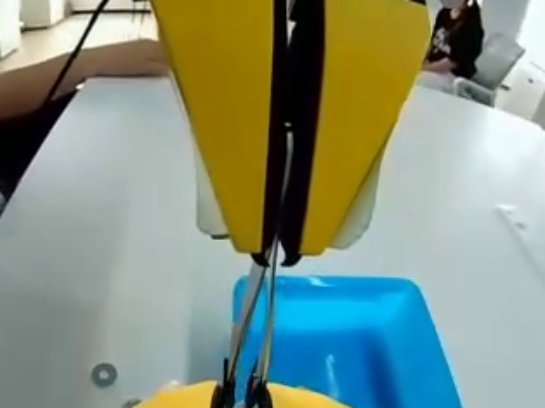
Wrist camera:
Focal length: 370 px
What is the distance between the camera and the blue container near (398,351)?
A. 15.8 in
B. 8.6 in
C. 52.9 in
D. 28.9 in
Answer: B.
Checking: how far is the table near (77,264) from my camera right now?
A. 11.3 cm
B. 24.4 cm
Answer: B.
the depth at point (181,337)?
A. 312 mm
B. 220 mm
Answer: B.
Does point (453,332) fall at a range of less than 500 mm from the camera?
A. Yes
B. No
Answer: A.
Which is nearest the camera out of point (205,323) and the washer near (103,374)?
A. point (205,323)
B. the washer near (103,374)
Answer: B.
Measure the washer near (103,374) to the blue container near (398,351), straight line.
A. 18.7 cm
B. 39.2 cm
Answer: A.
